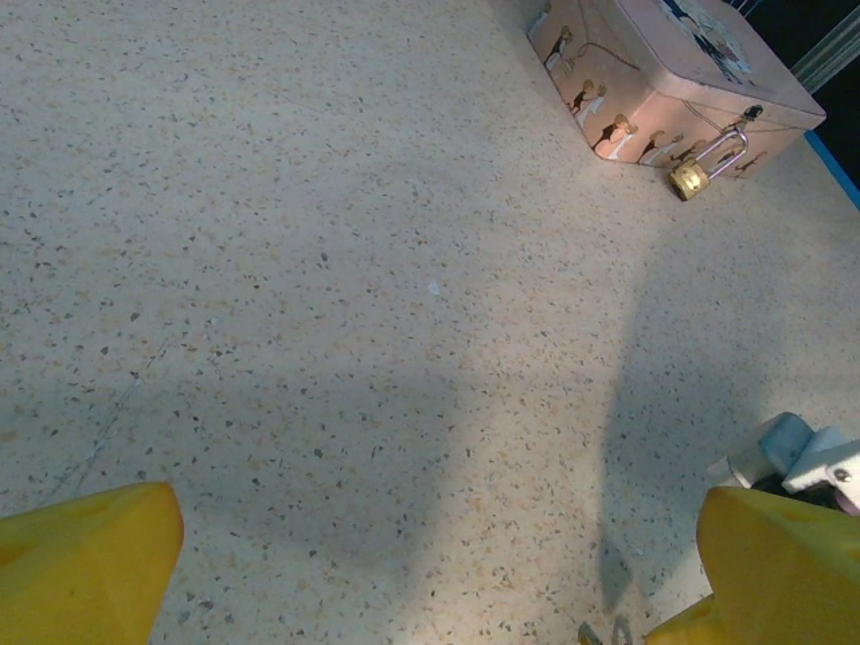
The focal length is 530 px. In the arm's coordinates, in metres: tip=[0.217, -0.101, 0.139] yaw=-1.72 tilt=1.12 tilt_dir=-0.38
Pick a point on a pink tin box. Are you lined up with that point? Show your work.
Pink tin box: pixel (652, 74)
Spot straight below the gripper: (286, 594)
Gap right in the image ≈ 0.199 m
Gap up in the image ≈ 0.354 m
Image right, in the arm's axes = (cos(yaw), sin(yaw)) = (cos(-1.72), sin(-1.72)) = (-0.149, -0.989)
Image up, in the arm's axes = (-sin(yaw), cos(yaw)) = (0.989, -0.149)
Move = gap right × image right + gap up × image up = 0.199 × (-0.149, -0.989) + 0.354 × (0.989, -0.149) = (0.320, -0.250) m
New position = tip + move = (0.217, -0.101) + (0.320, -0.250) = (0.537, -0.351) m
Length of the move = √(0.320² + (-0.250)²) = 0.406 m
Lined up (within 0.02 m)? 0.406 ≥ 0.02, so no
